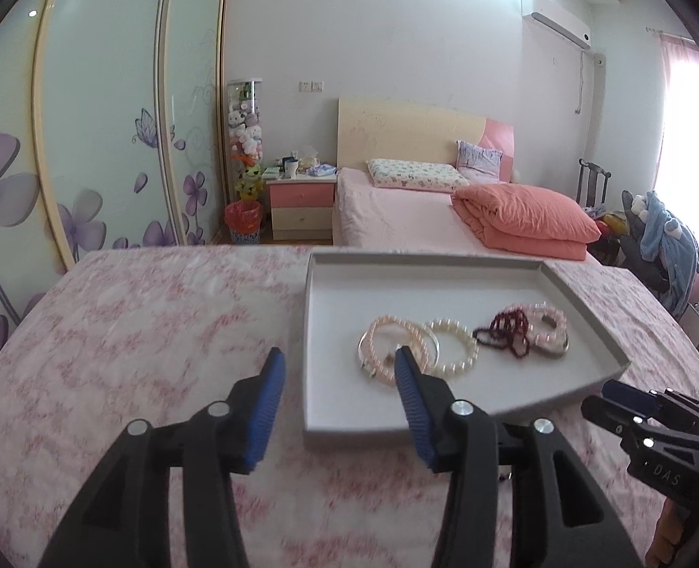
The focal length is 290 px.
Work out whether the cloth-covered table located at <155, 316> or the grey shallow tray located at <337, 414> is the more distant one. the cloth-covered table
Tell me the distance from the camera to the folded orange quilt located at <524, 218>. 41.1 in
From the camera's point of view, which is nearer: the bed located at <412, 214> or the red bin located at <244, 221>? the bed
distance camera the point at <462, 204> 56.3 in
Estimate how far from the lens the point at <124, 277> is. 12.3 in
I wonder if the nightstand located at <302, 204> is further away from the camera than the point at <218, 338>. yes
what is distance of the point at <150, 329> to the camera 9.5 in
